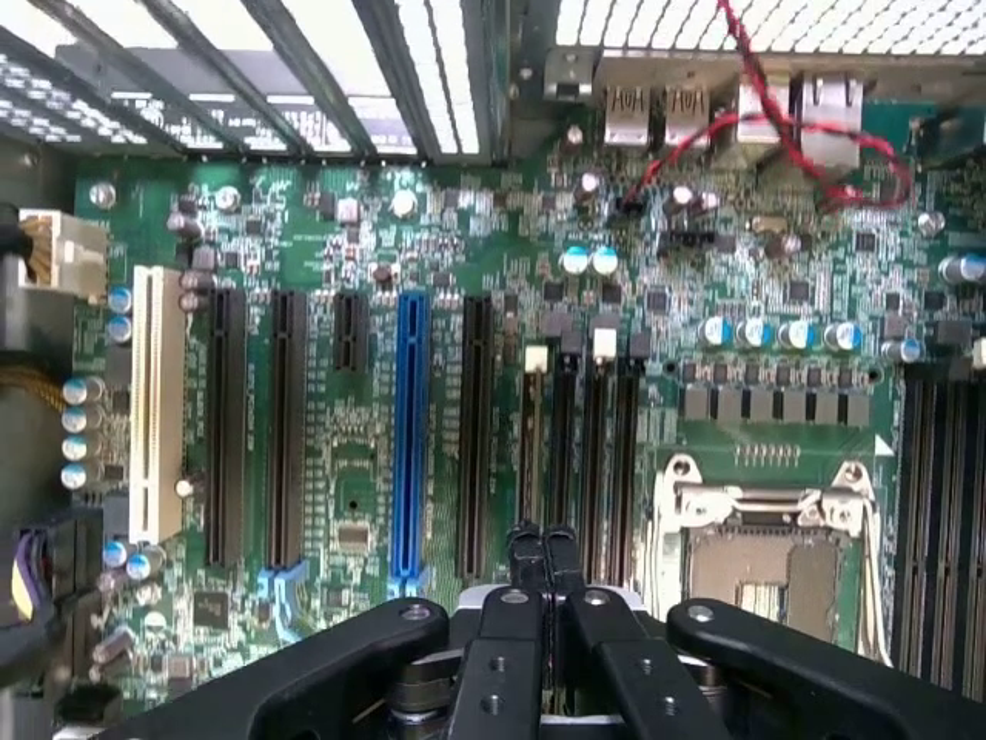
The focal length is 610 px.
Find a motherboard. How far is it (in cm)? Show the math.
Pixel: (347, 370)
Opposite edges: (73, 432), (901, 376)
Apparent span = √((901 − 73)² + (432 − 376)²) = 830 px
Physical span ≈ 27.1 cm
Depth = focal length × physical span ÷ apparent span = 610 × 27.1 ÷ 830 = 19.9 cm
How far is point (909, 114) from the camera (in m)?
0.183
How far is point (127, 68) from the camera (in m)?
0.139
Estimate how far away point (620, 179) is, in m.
0.195
